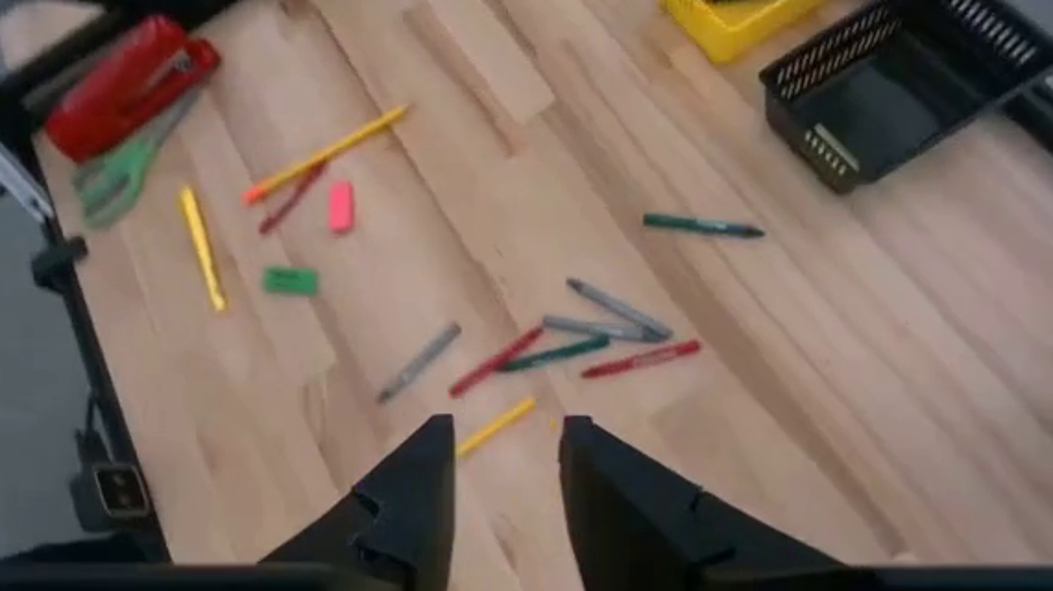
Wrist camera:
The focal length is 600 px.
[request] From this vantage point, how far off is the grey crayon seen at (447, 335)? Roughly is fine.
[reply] In camera coordinates, the grey crayon seen at (447, 335) has a depth of 48 centimetres.
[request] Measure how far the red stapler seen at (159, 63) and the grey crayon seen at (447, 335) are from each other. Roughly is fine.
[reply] The grey crayon seen at (447, 335) lies at a distance from the red stapler seen at (159, 63) of about 40 centimetres.
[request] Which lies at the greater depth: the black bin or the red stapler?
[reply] As for the black bin and the red stapler, the farther away is the red stapler.
